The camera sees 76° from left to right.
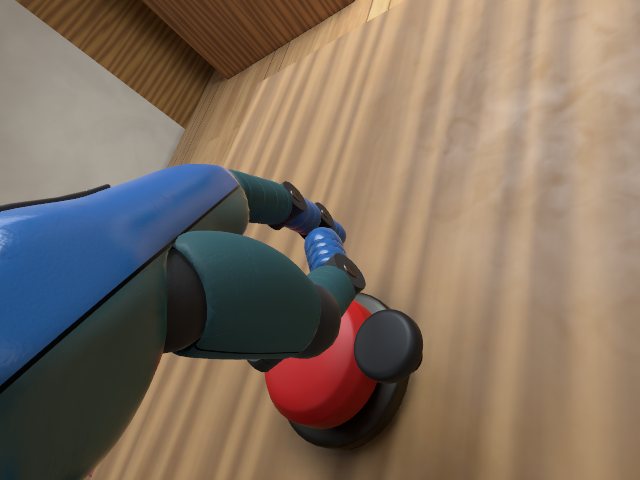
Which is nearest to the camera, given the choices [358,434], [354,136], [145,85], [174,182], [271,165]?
[174,182]

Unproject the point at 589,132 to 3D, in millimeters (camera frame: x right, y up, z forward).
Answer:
(174, 69, 266)

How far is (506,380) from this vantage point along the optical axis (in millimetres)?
227

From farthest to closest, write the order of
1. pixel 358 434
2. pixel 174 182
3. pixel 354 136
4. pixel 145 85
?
pixel 145 85 → pixel 354 136 → pixel 358 434 → pixel 174 182

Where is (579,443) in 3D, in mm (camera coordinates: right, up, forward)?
(122, -96, 194)

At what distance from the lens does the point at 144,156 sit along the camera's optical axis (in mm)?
3071

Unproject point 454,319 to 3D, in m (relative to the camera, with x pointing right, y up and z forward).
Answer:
(0.086, -0.051, 0.264)

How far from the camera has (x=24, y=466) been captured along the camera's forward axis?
0.171ft

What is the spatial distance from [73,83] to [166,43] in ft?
2.854

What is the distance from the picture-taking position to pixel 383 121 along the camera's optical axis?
1.357 ft

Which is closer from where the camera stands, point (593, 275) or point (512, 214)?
point (593, 275)

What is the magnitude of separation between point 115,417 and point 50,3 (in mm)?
3537

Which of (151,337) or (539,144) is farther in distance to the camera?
(539,144)

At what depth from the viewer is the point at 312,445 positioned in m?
0.288

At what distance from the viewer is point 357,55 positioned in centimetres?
51.3

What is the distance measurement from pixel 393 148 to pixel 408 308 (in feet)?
0.535

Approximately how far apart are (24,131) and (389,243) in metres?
2.955

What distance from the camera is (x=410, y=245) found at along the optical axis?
316 mm

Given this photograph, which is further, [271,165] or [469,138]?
[271,165]

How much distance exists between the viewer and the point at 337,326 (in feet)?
0.389

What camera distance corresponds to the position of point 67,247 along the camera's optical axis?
65 mm

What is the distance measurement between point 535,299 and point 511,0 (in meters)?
0.293
